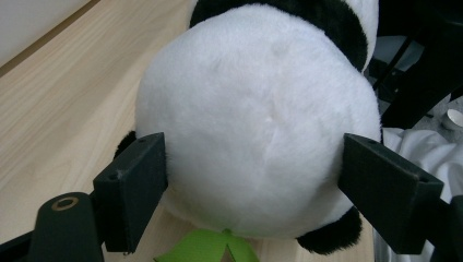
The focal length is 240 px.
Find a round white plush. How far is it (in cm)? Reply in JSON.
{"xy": [257, 119], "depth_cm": 9.2}
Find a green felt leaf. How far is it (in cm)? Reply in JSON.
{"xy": [208, 248], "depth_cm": 10.0}
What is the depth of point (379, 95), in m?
1.231
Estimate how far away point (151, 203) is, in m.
0.078
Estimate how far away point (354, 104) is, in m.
0.090
